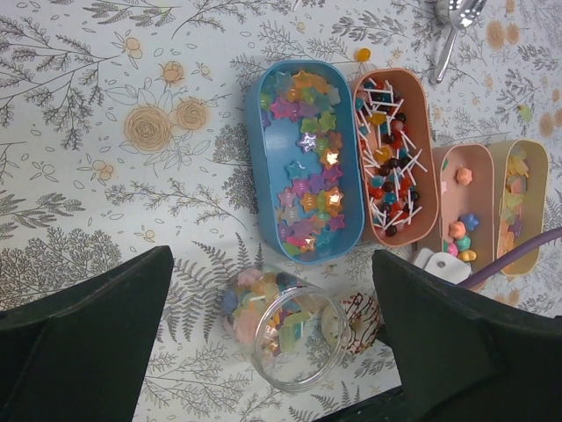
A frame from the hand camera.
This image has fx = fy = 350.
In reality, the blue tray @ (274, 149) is 10.7 centimetres wide.
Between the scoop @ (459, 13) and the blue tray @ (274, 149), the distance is 30.4 centimetres.
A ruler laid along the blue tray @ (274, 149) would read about 19.0 centimetres.
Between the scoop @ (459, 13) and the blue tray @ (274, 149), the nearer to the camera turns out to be the blue tray.
